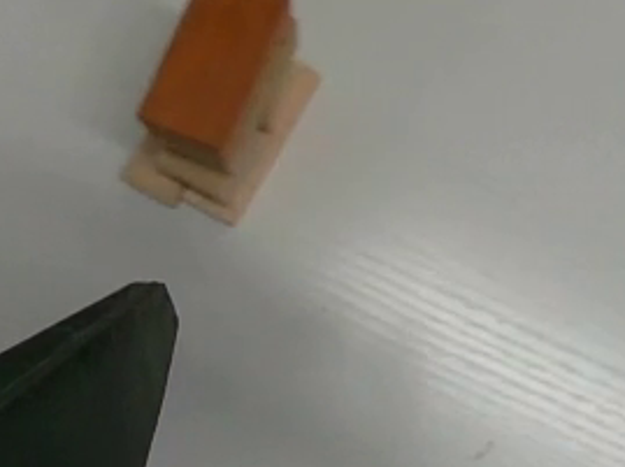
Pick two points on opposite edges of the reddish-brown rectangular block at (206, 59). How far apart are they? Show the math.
Actual span ≈ 3.2 cm
Endpoints: (172, 43), (261, 84)
Apparent span = √((261 − 172)² + (84 − 43)²) = 98 px
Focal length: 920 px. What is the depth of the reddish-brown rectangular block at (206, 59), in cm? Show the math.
Distance = focal length × actual span ÷ apparent span = 920 × 3.2 ÷ 98 = 30.0 cm
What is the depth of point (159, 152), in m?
0.379
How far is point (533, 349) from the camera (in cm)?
40.0
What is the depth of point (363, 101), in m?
0.407
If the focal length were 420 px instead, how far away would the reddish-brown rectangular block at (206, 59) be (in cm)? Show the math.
Distance = focal length × actual span ÷ apparent span = 420 × 3.2 ÷ 98 = 13.7 cm
